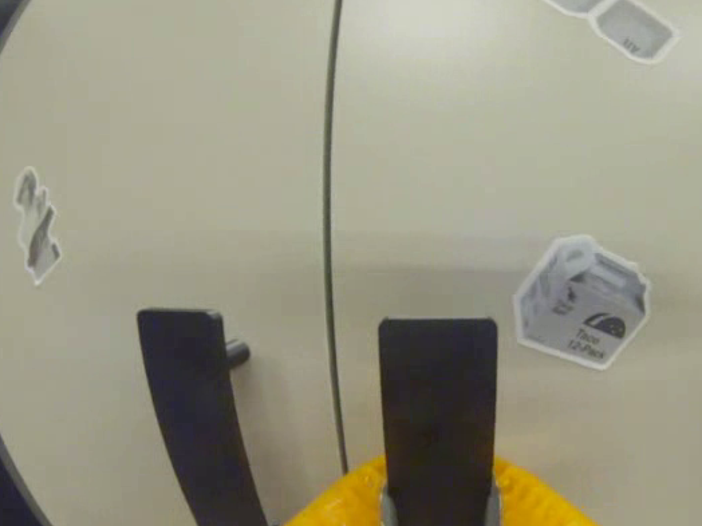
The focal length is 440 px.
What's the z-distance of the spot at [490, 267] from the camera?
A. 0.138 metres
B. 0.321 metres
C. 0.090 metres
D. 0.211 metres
A
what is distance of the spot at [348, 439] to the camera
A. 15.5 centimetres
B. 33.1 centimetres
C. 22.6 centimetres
A
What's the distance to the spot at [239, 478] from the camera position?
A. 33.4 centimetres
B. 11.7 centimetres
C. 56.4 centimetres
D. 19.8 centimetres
B
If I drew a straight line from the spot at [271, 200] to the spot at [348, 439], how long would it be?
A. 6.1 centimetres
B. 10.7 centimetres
B
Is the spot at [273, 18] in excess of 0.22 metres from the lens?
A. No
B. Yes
A
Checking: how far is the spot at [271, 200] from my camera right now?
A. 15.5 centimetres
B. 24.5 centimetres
A
